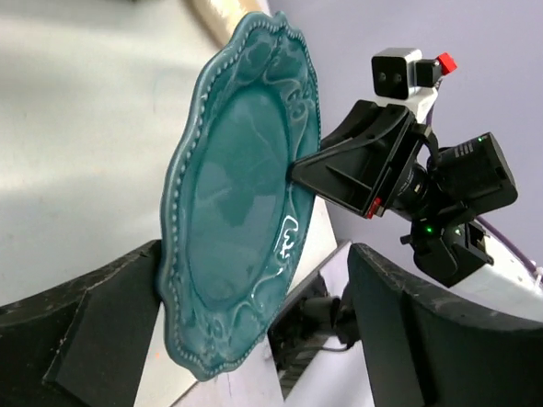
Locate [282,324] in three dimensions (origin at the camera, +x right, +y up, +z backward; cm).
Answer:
(1.6, -18.1, -53.4)

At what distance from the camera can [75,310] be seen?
8.1 cm

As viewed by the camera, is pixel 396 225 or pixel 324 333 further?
pixel 396 225

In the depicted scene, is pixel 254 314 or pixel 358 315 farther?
pixel 254 314

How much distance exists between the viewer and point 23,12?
0.998ft

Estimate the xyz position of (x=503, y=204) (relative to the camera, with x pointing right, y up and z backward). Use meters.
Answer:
(0.217, -0.001, -0.335)

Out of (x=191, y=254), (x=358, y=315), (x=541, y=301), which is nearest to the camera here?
(x=358, y=315)

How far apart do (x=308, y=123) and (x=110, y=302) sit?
212mm

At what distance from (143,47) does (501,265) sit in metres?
0.471

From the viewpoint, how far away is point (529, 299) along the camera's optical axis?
0.398m

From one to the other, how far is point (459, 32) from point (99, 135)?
0.627 meters

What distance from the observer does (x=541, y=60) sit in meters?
0.596

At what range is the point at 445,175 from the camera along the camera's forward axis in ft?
1.145

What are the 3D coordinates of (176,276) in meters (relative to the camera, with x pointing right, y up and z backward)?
(-0.036, -0.028, -0.137)

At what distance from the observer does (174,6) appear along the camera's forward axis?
1.557ft

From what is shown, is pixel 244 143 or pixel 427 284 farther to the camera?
pixel 244 143

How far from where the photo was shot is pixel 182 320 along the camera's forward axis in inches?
5.85

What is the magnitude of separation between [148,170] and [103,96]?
0.274 feet

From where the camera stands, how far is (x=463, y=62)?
0.648 metres

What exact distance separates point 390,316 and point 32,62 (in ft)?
1.132

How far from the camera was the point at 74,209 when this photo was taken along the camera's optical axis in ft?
1.009

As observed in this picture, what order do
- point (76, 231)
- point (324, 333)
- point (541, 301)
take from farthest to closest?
1. point (324, 333)
2. point (541, 301)
3. point (76, 231)

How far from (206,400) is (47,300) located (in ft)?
1.177
